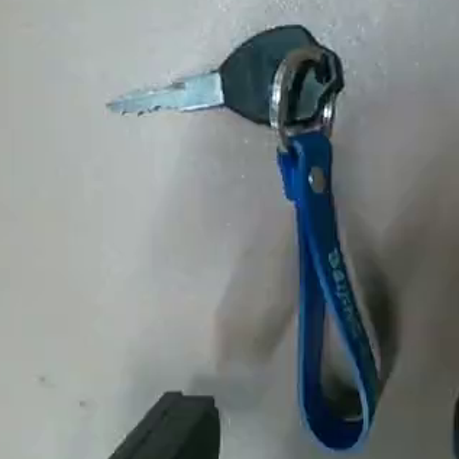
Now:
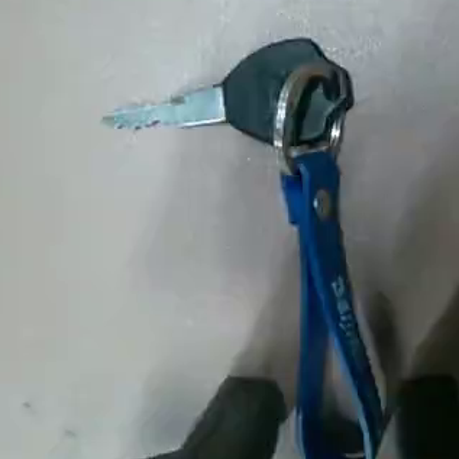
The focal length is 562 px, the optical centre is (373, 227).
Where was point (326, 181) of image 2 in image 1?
[320, 159]
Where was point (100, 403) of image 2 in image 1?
[112, 375]
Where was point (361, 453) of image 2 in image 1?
[359, 417]
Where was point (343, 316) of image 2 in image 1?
[339, 285]
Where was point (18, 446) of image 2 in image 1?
[35, 418]
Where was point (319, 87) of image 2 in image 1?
[311, 70]
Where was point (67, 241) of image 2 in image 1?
[76, 222]
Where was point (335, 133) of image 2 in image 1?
[327, 114]
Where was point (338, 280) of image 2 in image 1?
[333, 251]
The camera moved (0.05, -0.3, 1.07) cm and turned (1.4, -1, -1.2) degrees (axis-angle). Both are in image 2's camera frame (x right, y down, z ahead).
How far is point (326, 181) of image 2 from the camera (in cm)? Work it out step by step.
In image 1: (320, 159)
Lens distortion: small
Corrected for the turn = (320, 159) rotated by (-1.4, 1, 1.2) degrees = (331, 172)
Disparity in y = 172 − 181 = -9 px, too small to triangulate
Estimated depth ≈ 14.8 cm
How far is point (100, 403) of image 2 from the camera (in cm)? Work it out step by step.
In image 1: (112, 375)
Lens distortion: small
Corrected for the turn = (112, 375) rotated by (-1.4, 1, 1.2) degrees = (119, 383)
Disparity in y = 383 − 403 = -20 px
Pixels from centre = 383 − 227 = 156 px
Depth = (focal length × move down − pixels from centre × move ahead) ÷ disparity = (562 × (-0.3) − 156 × 1.07) ÷ (-20) = (-168.6 − 166.92) ÷ (-20) = -335.52 ÷ (-20) = 16.8 cm
